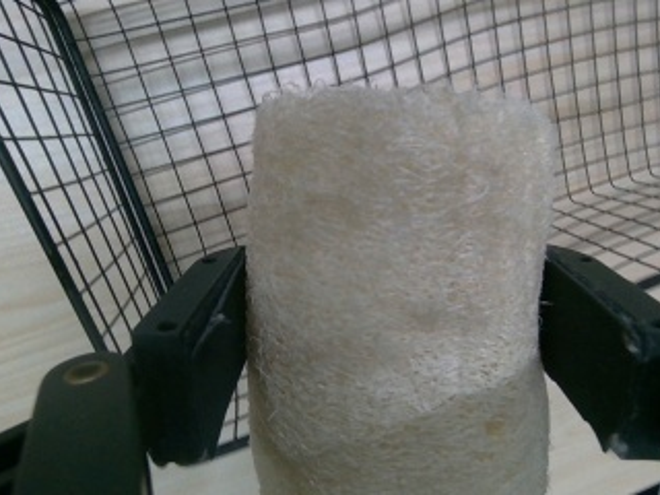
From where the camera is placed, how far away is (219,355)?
0.077 meters

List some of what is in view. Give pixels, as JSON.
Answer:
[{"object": "basket", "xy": [100, 207]}]

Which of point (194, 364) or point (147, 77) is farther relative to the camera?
point (147, 77)

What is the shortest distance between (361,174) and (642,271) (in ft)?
0.846

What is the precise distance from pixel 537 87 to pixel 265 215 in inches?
7.47

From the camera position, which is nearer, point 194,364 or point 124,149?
point 194,364

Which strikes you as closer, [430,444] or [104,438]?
[104,438]

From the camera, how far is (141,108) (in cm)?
17.9

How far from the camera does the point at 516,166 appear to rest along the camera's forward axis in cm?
7.3

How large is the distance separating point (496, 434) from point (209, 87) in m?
0.164

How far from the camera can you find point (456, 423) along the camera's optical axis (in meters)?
0.074

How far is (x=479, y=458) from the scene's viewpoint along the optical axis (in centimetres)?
7.5

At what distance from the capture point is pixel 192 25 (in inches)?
6.95

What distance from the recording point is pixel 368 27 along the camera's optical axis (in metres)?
0.191

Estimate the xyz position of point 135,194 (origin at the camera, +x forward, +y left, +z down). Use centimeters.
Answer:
(18.4, 7.9, -2.1)

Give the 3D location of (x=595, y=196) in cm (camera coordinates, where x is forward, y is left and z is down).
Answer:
(23.5, -14.3, -2.7)

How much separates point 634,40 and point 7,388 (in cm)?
33.5

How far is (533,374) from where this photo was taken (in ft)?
0.261
